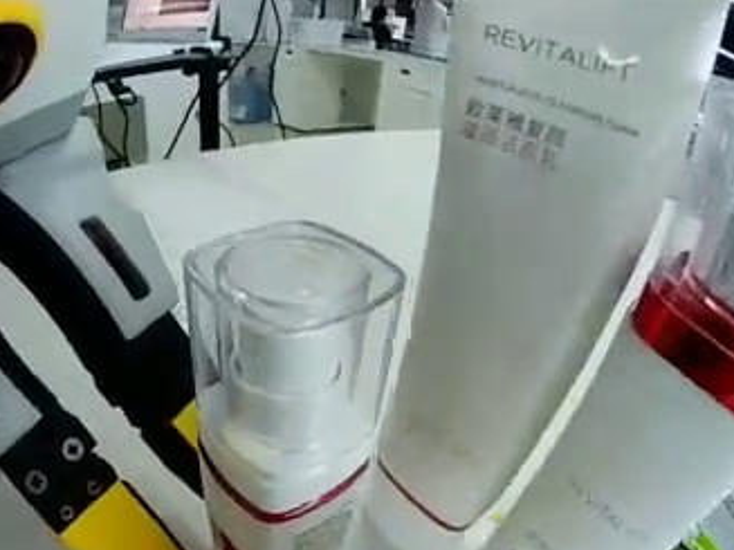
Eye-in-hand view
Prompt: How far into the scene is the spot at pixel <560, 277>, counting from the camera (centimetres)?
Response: About 9.2 centimetres from the camera.

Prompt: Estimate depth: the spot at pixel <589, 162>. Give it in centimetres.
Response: I'd estimate 8.3 centimetres.

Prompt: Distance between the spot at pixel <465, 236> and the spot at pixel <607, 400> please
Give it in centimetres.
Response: 4.6 centimetres or so.

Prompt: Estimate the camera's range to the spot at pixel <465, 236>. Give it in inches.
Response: Close to 4.2 inches.

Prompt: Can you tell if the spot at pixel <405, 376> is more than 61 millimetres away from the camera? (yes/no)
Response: yes

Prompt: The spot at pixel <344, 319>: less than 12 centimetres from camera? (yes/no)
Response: yes

